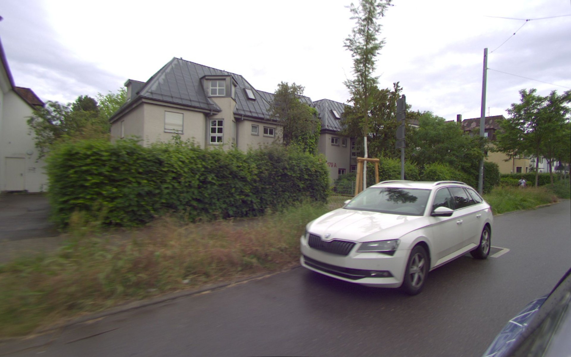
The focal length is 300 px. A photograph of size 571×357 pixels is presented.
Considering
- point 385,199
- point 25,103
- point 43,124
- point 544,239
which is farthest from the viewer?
point 25,103

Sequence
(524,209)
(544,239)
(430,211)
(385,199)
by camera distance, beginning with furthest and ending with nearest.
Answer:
(524,209)
(544,239)
(385,199)
(430,211)

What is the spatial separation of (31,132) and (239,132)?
45.1 feet

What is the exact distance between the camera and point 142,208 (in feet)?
24.3

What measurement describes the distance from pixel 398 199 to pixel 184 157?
217 inches

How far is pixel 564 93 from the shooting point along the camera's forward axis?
20.5 m

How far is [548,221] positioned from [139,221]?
44.4ft

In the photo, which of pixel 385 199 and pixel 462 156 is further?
pixel 462 156

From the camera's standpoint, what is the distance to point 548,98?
21263mm

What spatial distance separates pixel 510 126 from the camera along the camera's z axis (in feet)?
75.3

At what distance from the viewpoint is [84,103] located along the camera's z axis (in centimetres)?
6269

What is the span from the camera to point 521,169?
52365mm

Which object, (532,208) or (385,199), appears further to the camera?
(532,208)

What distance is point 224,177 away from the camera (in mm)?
9060

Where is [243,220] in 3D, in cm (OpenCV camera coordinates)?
(-115, 133, 901)

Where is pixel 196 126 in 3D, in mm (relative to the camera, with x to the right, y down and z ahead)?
(-5650, -3100, 19468)

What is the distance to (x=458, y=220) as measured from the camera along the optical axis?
15.7 ft

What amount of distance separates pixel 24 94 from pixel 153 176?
81.2 ft

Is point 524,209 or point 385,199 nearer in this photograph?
point 385,199

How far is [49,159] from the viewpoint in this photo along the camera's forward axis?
712 centimetres

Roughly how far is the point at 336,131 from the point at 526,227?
63.3 feet

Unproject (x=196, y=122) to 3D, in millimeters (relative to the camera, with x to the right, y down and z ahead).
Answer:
(-5653, -3350, 19496)

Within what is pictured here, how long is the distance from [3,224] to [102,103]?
82.0 ft
